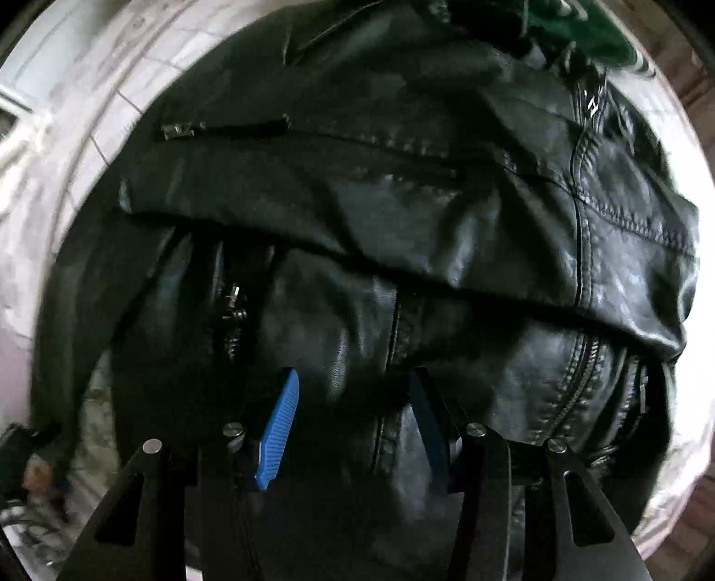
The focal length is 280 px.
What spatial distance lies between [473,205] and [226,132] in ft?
0.516

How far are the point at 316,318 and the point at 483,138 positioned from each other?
0.139 meters

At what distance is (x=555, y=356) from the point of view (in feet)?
0.362

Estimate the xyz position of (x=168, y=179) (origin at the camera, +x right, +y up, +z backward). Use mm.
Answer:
(-124, 75, -147)

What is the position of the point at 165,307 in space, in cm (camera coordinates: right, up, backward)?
(-11.2, -0.9, -13.7)

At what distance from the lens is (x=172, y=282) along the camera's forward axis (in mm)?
141

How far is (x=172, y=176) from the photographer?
0.147m

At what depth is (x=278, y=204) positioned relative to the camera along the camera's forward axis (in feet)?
0.451

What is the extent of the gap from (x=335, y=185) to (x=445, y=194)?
5.5 centimetres

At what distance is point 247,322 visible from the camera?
13.0cm

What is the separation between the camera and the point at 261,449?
0.218 feet

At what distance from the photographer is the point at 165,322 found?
0.444ft

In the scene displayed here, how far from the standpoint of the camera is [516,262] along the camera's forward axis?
0.121m

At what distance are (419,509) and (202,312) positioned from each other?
14.6cm

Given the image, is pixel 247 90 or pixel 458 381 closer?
pixel 458 381

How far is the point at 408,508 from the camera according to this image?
0.100 m

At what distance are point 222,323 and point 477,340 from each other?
12.3 centimetres

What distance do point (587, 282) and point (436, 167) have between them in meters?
0.100

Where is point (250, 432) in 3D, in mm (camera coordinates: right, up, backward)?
(-31, -41, -71)

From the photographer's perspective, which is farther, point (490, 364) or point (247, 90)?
point (247, 90)
